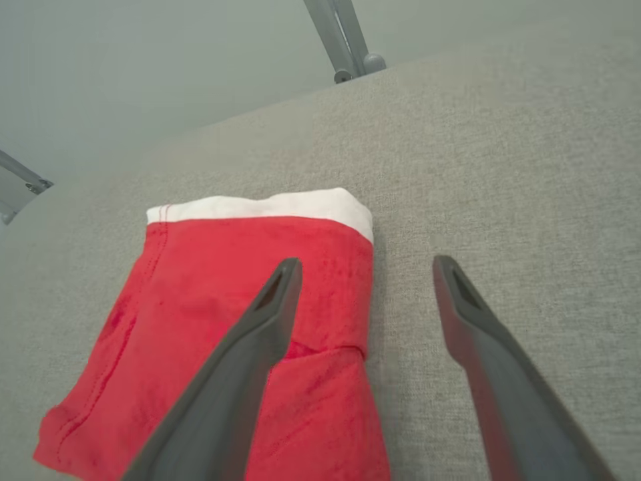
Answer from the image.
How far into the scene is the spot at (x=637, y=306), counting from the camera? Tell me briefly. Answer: It's 12.3 centimetres away.
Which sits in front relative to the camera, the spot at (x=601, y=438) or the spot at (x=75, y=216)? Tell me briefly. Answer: The nearer one is the spot at (x=601, y=438).
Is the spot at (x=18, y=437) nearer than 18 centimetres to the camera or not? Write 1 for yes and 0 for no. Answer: 0
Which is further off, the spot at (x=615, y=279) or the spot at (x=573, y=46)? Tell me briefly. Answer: The spot at (x=573, y=46) is further away.
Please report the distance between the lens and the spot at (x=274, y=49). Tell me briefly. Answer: It's 57.6 centimetres away.
